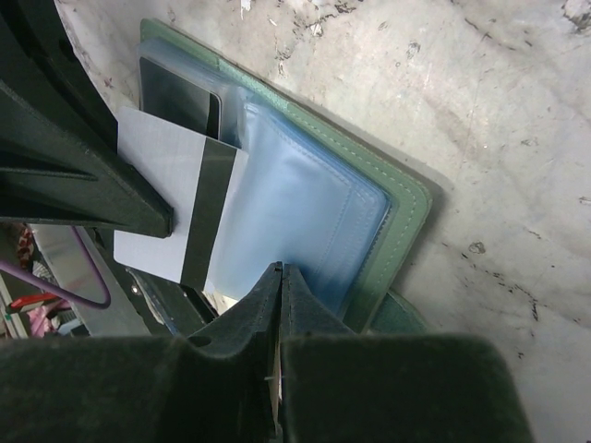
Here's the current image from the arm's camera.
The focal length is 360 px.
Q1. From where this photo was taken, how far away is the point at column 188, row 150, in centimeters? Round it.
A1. 14 cm.

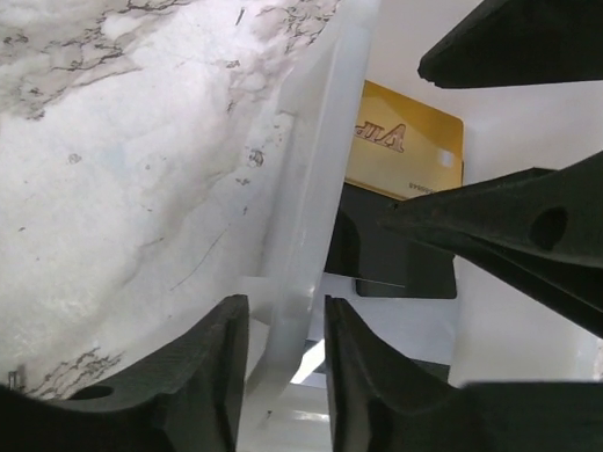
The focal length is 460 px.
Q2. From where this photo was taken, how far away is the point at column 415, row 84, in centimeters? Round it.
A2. 22 cm.

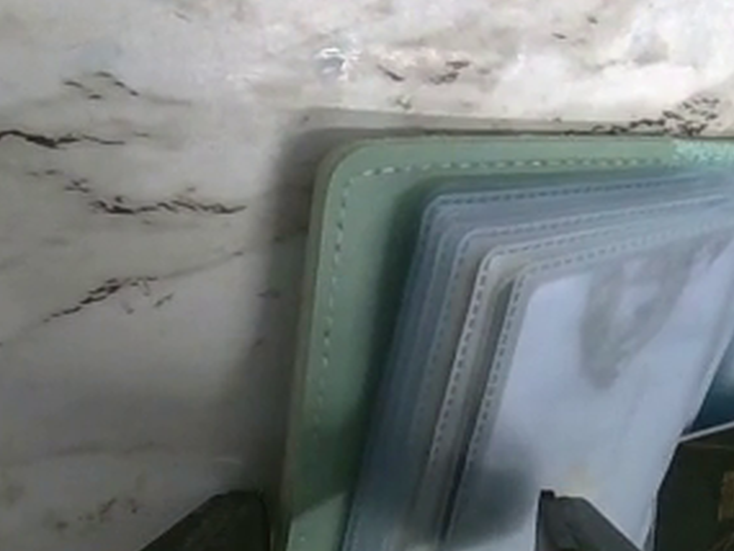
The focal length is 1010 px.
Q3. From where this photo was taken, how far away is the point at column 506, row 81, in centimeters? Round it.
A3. 13 cm.

